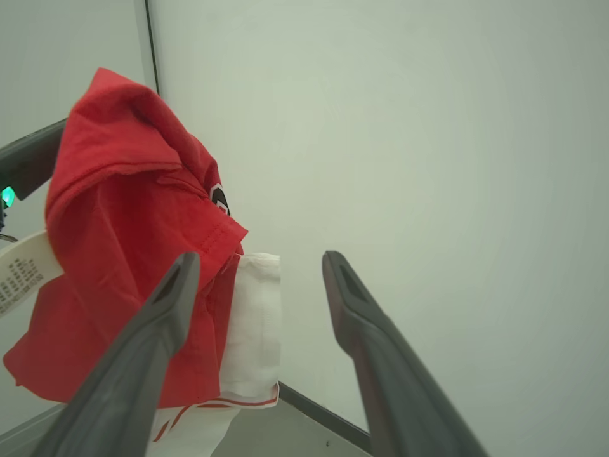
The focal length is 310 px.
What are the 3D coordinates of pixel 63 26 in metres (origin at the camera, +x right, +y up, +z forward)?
(-0.508, 0.430, 0.620)

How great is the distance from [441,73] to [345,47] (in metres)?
0.15

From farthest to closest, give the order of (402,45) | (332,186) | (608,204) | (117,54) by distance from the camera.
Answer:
(117,54) > (332,186) > (402,45) > (608,204)

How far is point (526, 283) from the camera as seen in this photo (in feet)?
1.38

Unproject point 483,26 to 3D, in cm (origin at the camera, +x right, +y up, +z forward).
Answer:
(21.0, 23.7, 39.5)

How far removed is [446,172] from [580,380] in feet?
1.06

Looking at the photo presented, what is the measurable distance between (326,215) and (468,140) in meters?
0.24

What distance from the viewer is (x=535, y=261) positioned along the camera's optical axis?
411 millimetres

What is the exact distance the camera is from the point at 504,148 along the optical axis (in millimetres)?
408

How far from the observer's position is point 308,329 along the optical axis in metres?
0.66

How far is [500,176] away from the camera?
0.42 metres

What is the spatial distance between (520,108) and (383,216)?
21.4 cm

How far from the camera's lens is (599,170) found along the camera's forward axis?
362 millimetres

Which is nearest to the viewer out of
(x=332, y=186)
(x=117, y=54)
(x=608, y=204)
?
(x=608, y=204)

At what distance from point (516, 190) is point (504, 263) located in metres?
0.10

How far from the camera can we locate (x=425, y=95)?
1.464ft

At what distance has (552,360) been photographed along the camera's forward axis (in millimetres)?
420

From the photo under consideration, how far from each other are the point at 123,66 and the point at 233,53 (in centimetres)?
32.3

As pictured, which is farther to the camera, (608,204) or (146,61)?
(146,61)

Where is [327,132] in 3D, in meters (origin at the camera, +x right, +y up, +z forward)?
(0.037, 0.159, 0.540)

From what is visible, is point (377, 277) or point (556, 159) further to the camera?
point (377, 277)

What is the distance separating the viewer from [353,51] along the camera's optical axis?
1.597 ft

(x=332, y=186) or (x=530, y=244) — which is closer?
(x=530, y=244)
